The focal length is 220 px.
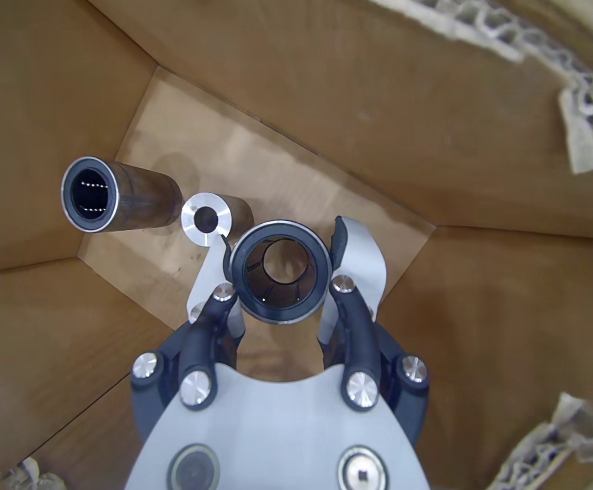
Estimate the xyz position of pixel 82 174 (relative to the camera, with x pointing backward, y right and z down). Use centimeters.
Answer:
(-14.5, -14.0, -4.2)

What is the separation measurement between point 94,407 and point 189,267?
11.8cm

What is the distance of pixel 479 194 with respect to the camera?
3.43 inches

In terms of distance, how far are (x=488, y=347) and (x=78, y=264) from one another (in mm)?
332

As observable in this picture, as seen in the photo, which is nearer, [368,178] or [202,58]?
[202,58]

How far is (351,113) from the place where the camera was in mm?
90

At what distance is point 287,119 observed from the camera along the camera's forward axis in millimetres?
147

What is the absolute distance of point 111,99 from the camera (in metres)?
0.18

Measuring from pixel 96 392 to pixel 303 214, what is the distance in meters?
0.19

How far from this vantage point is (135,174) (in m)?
0.16

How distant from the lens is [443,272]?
13.4 cm

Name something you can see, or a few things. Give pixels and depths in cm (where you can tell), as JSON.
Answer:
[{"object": "larger dark cylinder", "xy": [91, 192], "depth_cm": 15.8}, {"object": "black-rimmed metal cylinder", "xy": [281, 274]}, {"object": "small silver cylinder", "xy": [206, 217], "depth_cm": 15.9}]

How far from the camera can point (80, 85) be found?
0.15 meters

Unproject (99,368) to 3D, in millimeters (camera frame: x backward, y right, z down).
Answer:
(-151, -136, 97)

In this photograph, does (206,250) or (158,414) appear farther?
(206,250)

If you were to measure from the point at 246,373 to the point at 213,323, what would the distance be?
16.6cm

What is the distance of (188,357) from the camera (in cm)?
6.6

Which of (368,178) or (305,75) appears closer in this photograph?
(305,75)
